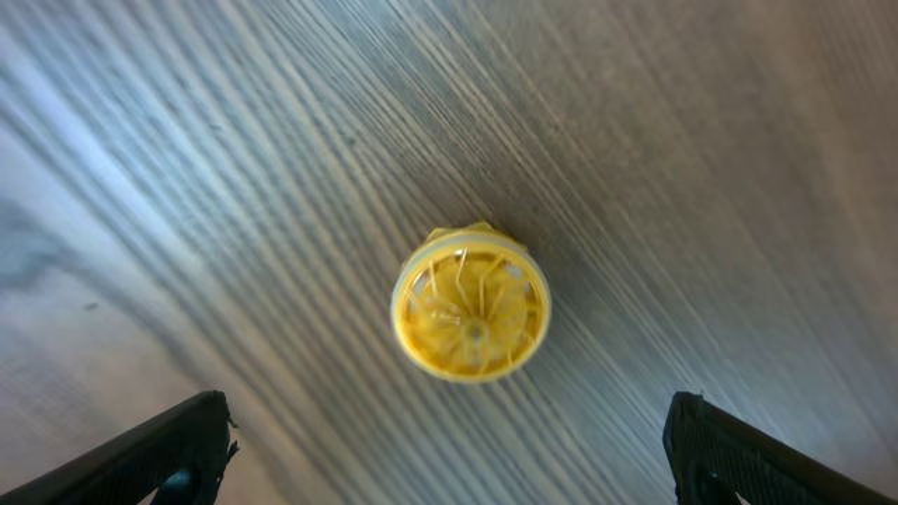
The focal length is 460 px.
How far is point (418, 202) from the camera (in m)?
0.157
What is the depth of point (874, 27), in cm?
14.2
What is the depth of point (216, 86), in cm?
14.6
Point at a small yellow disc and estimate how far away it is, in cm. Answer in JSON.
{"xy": [472, 302], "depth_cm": 14.4}
